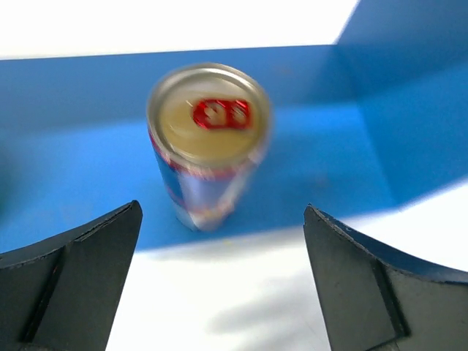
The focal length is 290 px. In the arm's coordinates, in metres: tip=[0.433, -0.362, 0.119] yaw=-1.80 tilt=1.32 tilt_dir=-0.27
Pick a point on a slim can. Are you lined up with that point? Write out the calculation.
Slim can: at (208, 115)
Going straight down, the gripper lands at: (221, 211)
Offset right in the picture ≈ -0.011 m
Offset up in the picture ≈ 0.025 m
Picture right, in the arm's axes = (cos(yaw), sin(yaw)) = (cos(-1.80), sin(-1.80)) = (-0.227, -0.974)
Picture up, in the arm's axes = (-sin(yaw), cos(yaw)) = (0.974, -0.227)
Move = offset right × picture right + offset up × picture up = -0.011 × (-0.227, -0.974) + 0.025 × (0.974, -0.227) = (0.027, 0.005) m
Goal = tip + move = (0.433, -0.362) + (0.027, 0.005) = (0.460, -0.357) m
Distance to move = √(0.027² + 0.005²) = 0.027 m
Lined up (within 0.02 m)? 0.027 ≥ 0.02, so no
